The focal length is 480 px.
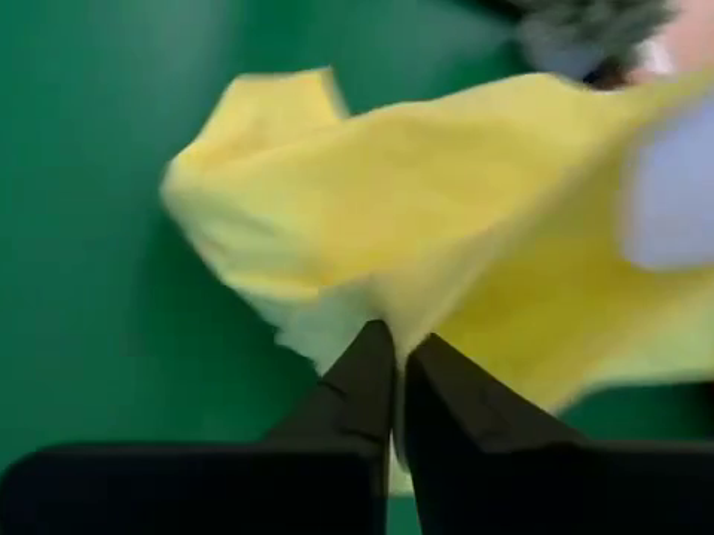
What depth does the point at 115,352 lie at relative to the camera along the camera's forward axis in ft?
0.701

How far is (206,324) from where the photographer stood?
240 millimetres

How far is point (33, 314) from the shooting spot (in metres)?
0.203

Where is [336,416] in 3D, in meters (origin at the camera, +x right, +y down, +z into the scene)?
(-0.003, 0.020, 0.063)

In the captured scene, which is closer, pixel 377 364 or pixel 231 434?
pixel 377 364

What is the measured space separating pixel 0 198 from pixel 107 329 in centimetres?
7.8

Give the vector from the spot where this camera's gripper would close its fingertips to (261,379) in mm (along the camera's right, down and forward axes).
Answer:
(-56, 38, 133)

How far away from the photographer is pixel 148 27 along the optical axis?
294 millimetres

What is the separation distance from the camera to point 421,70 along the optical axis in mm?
422

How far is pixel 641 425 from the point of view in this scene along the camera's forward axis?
381mm

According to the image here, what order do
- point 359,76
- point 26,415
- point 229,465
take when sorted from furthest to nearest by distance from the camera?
point 359,76, point 26,415, point 229,465

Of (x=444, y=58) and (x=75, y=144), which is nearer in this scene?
(x=75, y=144)

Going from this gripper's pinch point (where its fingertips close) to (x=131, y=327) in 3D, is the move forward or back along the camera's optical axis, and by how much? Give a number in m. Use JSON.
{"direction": "forward", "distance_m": 0.112}

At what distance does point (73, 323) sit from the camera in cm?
21.0

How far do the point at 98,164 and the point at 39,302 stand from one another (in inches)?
3.11

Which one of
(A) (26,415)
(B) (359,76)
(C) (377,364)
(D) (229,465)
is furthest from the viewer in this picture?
(B) (359,76)

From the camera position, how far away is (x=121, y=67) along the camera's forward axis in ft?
0.898

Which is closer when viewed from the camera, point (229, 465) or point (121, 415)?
point (229, 465)

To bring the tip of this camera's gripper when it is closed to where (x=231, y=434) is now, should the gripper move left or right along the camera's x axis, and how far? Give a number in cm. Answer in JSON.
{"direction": "left", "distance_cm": 6.7}

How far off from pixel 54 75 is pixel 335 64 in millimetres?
193

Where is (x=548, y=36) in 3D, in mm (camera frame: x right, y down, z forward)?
(199, -241, 505)

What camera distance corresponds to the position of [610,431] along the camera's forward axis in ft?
1.181

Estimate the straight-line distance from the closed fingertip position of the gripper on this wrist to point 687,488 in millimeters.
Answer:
76

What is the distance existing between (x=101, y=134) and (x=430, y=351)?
240 mm

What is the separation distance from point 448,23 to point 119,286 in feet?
1.339

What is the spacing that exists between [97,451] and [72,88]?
281mm

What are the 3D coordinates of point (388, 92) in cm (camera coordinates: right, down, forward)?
(2.5, -14.0, 38.7)
